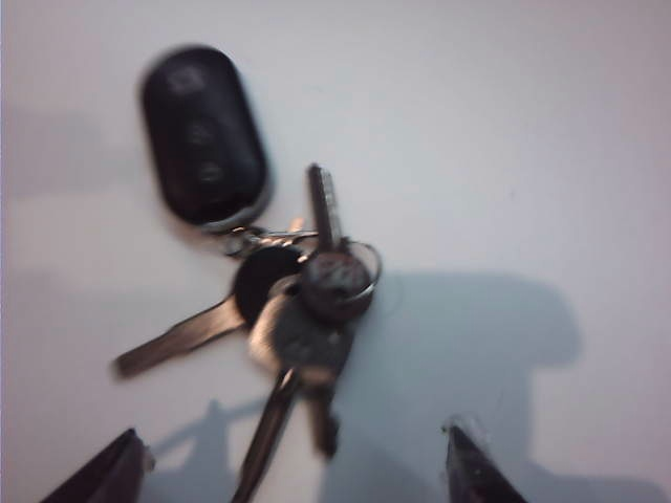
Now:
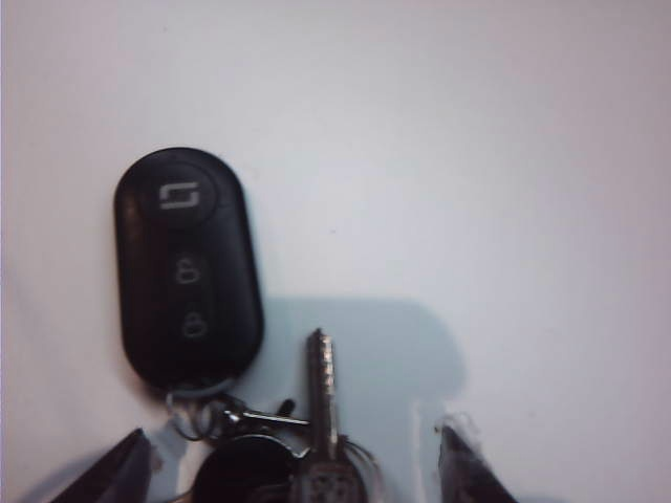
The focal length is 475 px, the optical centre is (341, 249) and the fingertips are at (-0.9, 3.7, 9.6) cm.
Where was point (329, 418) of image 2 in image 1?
[329, 223]
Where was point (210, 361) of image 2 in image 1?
[226, 195]
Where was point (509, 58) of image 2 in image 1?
out of view
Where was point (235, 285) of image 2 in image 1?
[237, 138]
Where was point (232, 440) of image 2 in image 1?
[255, 252]
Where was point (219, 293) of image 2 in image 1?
[225, 145]
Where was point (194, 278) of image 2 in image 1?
[205, 138]
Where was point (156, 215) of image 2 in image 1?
[168, 97]
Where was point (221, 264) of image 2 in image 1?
[224, 124]
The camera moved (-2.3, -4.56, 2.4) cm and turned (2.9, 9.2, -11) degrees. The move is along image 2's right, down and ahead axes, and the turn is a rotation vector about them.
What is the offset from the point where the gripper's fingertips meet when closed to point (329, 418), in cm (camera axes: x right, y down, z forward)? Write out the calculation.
Match in image 1: (329, 223)
Lens distortion: small
Without the rotation = (329, 223) rotated by (-2.9, -9.2, 11) degrees = (255, 238)
Shift in y = 238 − 418 = -180 px
Pixels from centre = 238 − 249 = -11 px
Depth = (focal length × move down − pixels from centre × move ahead) / shift = (475 × (-4.56) − (-11) × 2.4) / (-180) = (-2166 − (-26.4)) / (-180) = -2139.6 / (-180) = 11.9 cm
Right of the camera = (x − centre x) × depth / focal length = (329 − 341) × 11.9 / 475 = -0.3 cm
Down from the camera = (y − centre y) × depth / focal length = (418 − 249) × 11.9 / 475 = 4.2 cm
From the fingertips = (right, down, depth) − fingertips = (-0.3, 4.2, 11.9) − (-0.9, 3.7, 9.6) = (0.6, 0.5, 2.3) cm
If I closed now, would that point be between the fingertips? no
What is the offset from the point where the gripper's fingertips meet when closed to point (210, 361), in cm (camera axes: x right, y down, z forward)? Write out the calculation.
Match in image 1: (226, 195)
Lens distortion: small
Without the rotation = (226, 195) rotated by (-2.9, -9.2, 11) degrees = (154, 188)
Shift in y = 188 − 361 = -173 px
Pixels from centre = 188 − 249 = -61 px
Depth = (focal length × move down − pixels from centre × move ahead) / shift = (475 × (-4.56) − (-61) × 2.4) / (-173) = (-2166 − (-146.4)) / (-173) = -2019.6 / (-173) = 11.7 cm
Right of the camera = (x − centre x) × depth / focal length = (210 − 341) × 11.7 / 475 = -3.2 cm
Down from the camera = (y − centre y) × depth / focal length = (361 − 249) × 11.7 / 475 = 2.8 cm
From the fingertips = (right, down, depth) − fingertips = (-3.2, 2.8, 11.7) − (-0.9, 3.7, 9.6) = (-2.3, -0.9, 2.1) cm
If I closed now, would that point be between the fingertips? no
